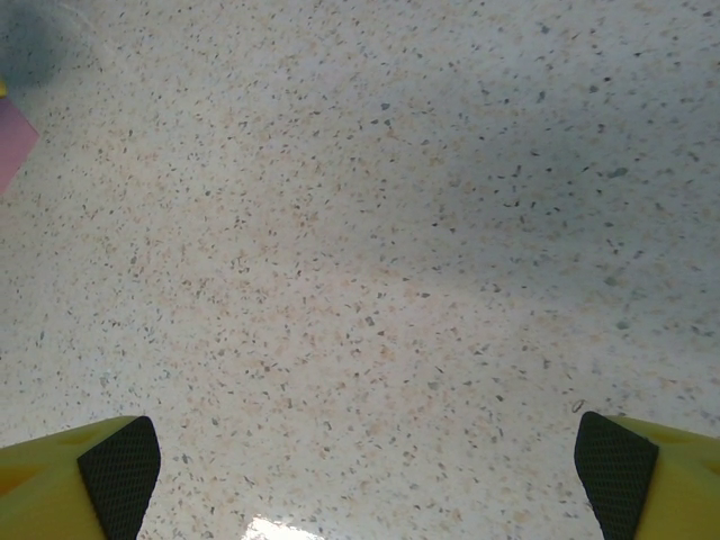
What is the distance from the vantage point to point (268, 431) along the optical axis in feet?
0.700

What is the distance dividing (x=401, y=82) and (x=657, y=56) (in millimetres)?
108

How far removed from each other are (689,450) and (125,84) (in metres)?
0.336

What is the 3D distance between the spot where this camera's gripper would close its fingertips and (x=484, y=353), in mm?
104

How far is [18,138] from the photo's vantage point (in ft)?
1.044

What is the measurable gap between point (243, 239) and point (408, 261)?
0.302ft

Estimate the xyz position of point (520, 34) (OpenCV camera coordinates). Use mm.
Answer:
(72, -109, 198)

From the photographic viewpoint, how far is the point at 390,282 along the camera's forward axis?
203 millimetres

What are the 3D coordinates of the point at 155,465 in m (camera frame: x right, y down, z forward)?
(-0.044, 0.040, 0.093)

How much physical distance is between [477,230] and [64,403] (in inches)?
10.24

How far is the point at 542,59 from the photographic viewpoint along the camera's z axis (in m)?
0.193

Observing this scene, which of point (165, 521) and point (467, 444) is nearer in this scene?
point (467, 444)

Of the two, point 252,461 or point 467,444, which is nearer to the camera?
point 467,444

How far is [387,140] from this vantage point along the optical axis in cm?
21.4

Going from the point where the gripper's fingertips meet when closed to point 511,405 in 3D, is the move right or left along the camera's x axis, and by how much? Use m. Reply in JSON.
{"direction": "right", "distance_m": 0.059}

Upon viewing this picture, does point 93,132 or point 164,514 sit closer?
point 164,514

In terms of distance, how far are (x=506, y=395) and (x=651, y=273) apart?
7.3cm

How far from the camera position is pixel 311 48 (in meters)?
0.238

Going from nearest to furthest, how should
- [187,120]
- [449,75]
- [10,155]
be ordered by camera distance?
[449,75], [187,120], [10,155]

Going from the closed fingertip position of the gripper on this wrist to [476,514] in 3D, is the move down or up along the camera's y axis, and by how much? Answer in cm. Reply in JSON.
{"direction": "down", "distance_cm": 6.2}

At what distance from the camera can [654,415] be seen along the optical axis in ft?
0.524

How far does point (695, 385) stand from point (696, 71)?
0.121 m

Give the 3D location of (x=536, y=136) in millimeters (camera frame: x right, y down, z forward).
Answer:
(75, -60, 189)

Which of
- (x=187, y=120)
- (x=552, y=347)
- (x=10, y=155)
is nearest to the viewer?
(x=552, y=347)

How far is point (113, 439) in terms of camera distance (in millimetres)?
78

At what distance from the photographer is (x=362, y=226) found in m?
0.212

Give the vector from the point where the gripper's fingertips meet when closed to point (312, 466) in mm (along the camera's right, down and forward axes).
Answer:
(-24, 54, 110)
